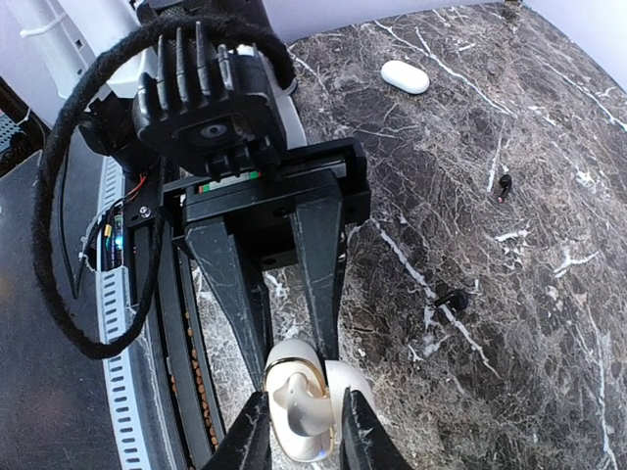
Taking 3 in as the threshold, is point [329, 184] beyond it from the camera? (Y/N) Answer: Y
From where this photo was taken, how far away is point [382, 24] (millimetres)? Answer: That's 471 mm.
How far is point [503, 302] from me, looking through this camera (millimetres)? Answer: Maybe 265 mm.
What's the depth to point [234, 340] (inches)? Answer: It's roughly 11.6 in from the lens.
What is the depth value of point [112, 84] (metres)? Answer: I'd say 0.204 m.
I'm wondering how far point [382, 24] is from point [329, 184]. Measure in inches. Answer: 18.9 in or so.
